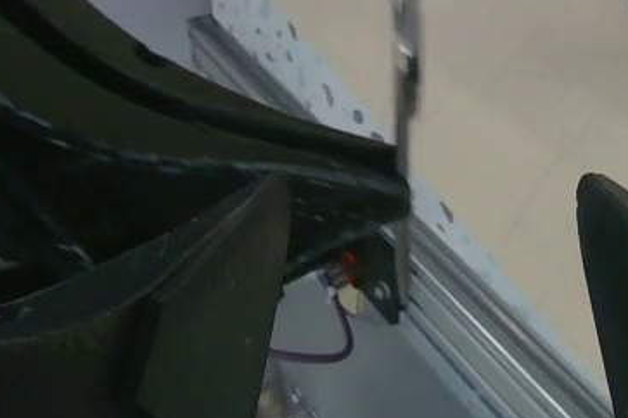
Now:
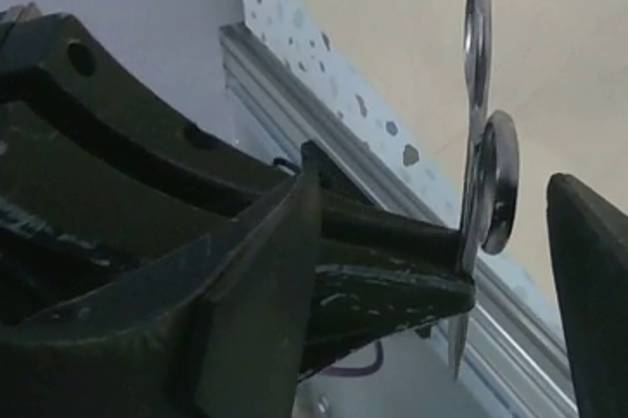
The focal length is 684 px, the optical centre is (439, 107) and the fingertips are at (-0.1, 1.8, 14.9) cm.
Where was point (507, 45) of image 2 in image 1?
[468, 33]
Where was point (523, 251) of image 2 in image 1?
[487, 234]
